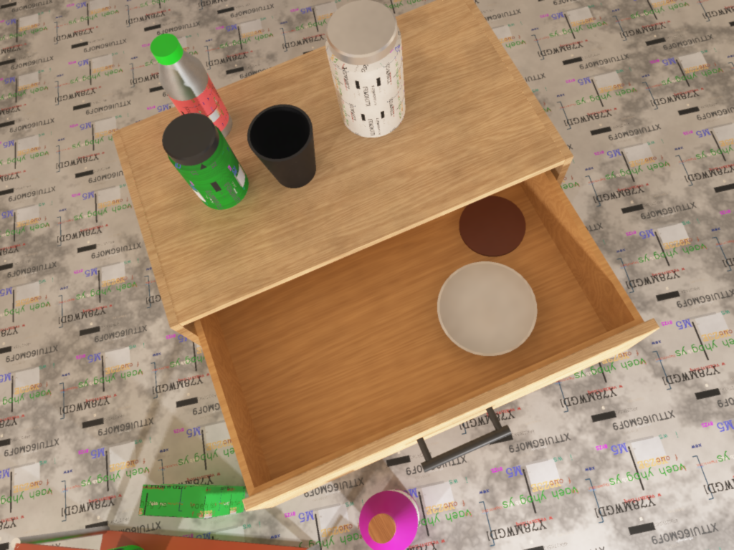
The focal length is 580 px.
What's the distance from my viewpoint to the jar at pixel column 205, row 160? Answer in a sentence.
The jar at pixel column 205, row 160 appears at a camera distance of 60.3 cm.
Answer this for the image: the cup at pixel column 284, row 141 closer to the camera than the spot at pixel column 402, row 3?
yes
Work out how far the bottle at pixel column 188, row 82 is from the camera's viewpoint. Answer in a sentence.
Relative to the camera, the bottle at pixel column 188, row 82 sits at a depth of 63.4 cm.
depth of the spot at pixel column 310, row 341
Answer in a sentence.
The distance from the camera to the spot at pixel column 310, row 341 comes out to 76.3 cm.
